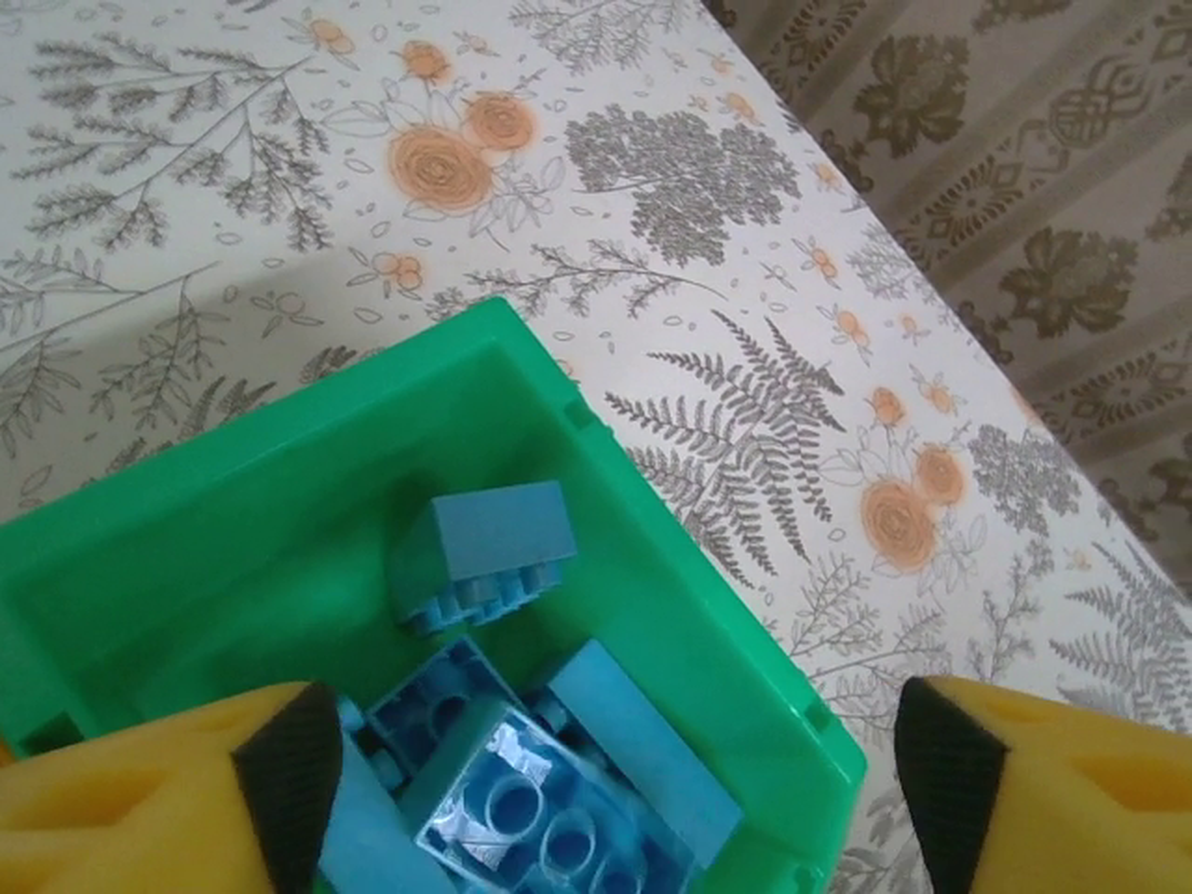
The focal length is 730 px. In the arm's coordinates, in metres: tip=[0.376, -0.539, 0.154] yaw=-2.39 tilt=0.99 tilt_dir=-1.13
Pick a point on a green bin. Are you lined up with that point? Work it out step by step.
Green bin: at (205, 559)
Where the gripper would land if lowered straight down: (454, 757)
Gap right in the image ~ -0.060 m
Gap up in the image ~ 0.041 m
Image right, in the arm's axes = (cos(yaw), sin(yaw)) = (cos(-2.39), sin(-2.39)) = (-0.731, -0.683)
Image up, in the arm's axes = (-sin(yaw), cos(yaw)) = (0.683, -0.731)
Move = gap right * image right + gap up * image up = -0.060 * (-0.731, -0.683) + 0.041 * (0.683, -0.731) = (0.072, 0.011) m
Goal = tip + move = (0.376, -0.539) + (0.072, 0.011) = (0.448, -0.528) m
Length of the move = sqrt(0.072**2 + 0.011**2) = 0.073 m
Lined up (within 0.02 m)? 0.073 >= 0.02, so no
